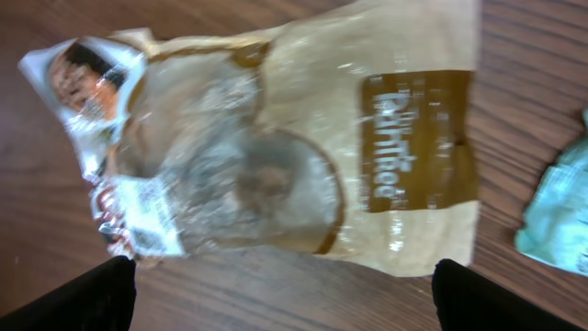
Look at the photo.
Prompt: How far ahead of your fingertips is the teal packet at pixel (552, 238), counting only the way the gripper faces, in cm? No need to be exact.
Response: Around 5 cm

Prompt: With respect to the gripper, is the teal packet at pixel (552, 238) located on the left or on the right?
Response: Right

